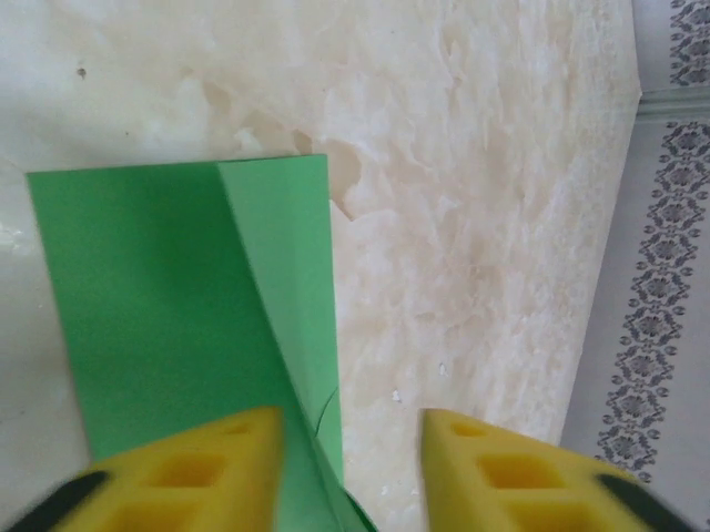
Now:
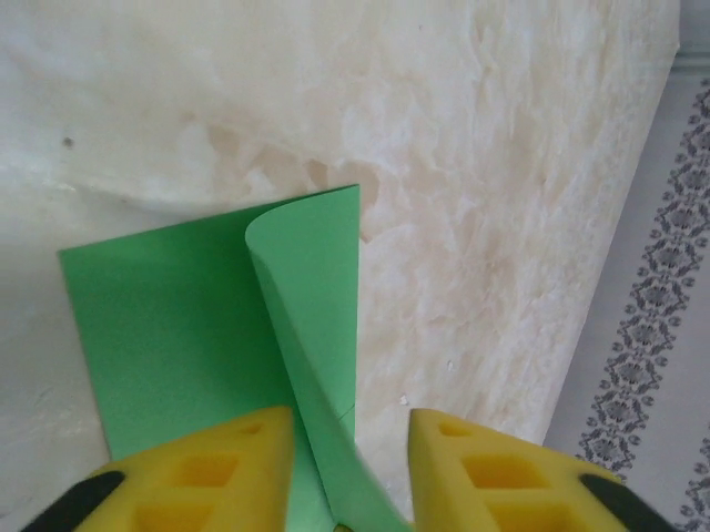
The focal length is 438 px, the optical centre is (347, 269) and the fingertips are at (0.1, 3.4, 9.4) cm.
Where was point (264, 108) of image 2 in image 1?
[254, 75]
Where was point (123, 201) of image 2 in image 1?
[127, 134]
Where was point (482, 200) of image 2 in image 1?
[462, 202]
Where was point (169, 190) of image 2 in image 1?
[167, 133]
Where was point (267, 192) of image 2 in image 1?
[257, 151]
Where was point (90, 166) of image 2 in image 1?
[99, 97]
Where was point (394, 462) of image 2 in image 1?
[389, 463]
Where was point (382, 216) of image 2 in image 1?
[365, 197]
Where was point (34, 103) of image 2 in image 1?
[56, 33]
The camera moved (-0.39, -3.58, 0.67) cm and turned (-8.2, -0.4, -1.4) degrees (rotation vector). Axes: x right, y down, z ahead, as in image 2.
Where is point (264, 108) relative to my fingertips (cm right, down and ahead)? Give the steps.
Same point in image 1: (254, 75)
Lens distortion: small
With the camera's turn undone = (254, 75) rotated by (8.2, 0.4, 1.4) degrees = (256, -8)
Parallax in y = -8 - 108 = -116 px
Pixels from centre = -8 - 269 = -277 px
Depth = (focal length * move down - pixels from centre * move ahead) / parallax = (438 * (-3.58) - (-277) * 0.67) / (-116) = (-1568.04 - (-185.59)) / (-116) = -1382.45 / (-116) = 11.9 cm
Right of the camera = (x - centre x) * depth / focal length = (264 - 347) * 11.9 / 438 = -2.3 cm
Down from the camera = (y - centre y) * depth / focal length = (108 - 269) * 11.9 / 438 = -4.4 cm
Offset = (right, down, depth) - fingertips = (-2.3, -4.4, 11.9) - (0.1, 3.4, 9.4) = (-2.4, -7.8, 2.5) cm
Between the fingers? no
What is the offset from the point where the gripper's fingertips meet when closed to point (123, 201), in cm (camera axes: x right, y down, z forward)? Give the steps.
Same point in image 1: (127, 134)
Lens distortion: small
With the camera's turn undone = (127, 134) rotated by (8.2, 0.4, 1.4) degrees = (123, 57)
Parallax in y = 57 - 201 = -144 px
Pixels from centre = 57 - 269 = -212 px
Depth = (focal length * move down - pixels from centre * move ahead) / parallax = (438 * (-3.58) - (-212) * 0.67) / (-144) = (-1568.04 - (-142.04)) / (-144) = -1426 / (-144) = 9.9 cm
Right of the camera = (x - centre x) * depth / focal length = (123 - 347) * 9.9 / 438 = -5.1 cm
Down from the camera = (y - centre y) * depth / focal length = (201 - 269) * 9.9 / 438 = -1.5 cm
Offset = (right, down, depth) - fingertips = (-5.1, -1.5, 9.9) - (0.1, 3.4, 9.4) = (-5.2, -4.9, 0.5) cm
Between the fingers? no
